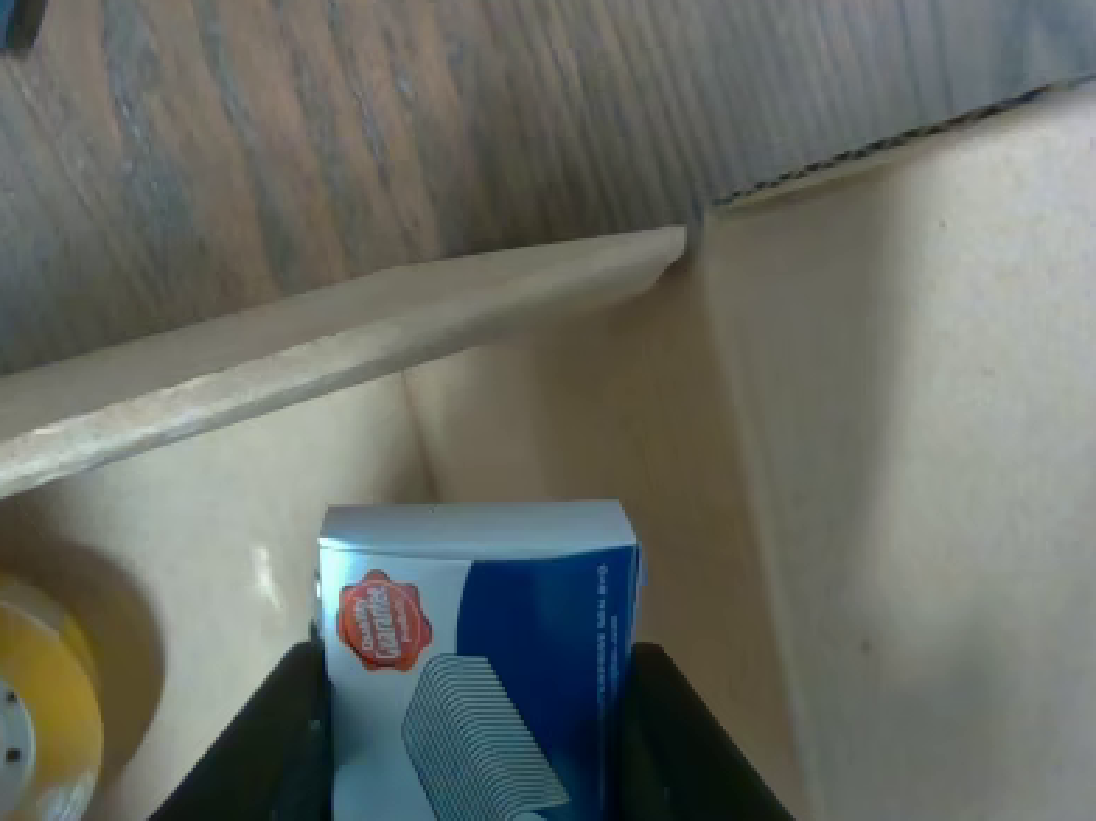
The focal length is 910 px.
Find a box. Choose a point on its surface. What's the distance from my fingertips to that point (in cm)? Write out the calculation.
Where the fingertips would meet: pixel (460, 695), depth ≈ 9.5 cm
Box: pixel (477, 592), depth ≈ 8.0 cm
Ahead = object depth − fingertip depth = 8.0 − 9.5 = -1.5 cm
Right of the fingertips ≈ 0.2 cm
Down from the fingertips ≈ -1.5 cm
Distance = √(ahead² + right² + down²) = √((-1.5)² + 0.2² + (-1.5)²) = 2.1 cm
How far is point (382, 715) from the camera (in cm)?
8.1
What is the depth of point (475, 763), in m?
0.080
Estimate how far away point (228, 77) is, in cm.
16.8
